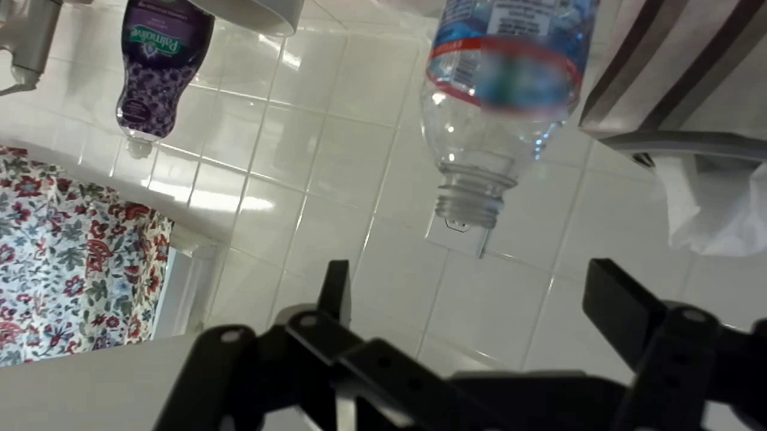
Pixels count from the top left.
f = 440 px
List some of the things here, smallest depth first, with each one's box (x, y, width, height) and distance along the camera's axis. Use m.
striped cloth: [580, 0, 187, 160], 0.199 m
white paper tissue: [651, 154, 116, 103], 0.217 m
purple dish soap bottle: [116, 0, 99, 158], 0.530 m
floral curtain: [0, 146, 173, 220], 0.738 m
metal faucet: [0, 0, 62, 96], 0.852 m

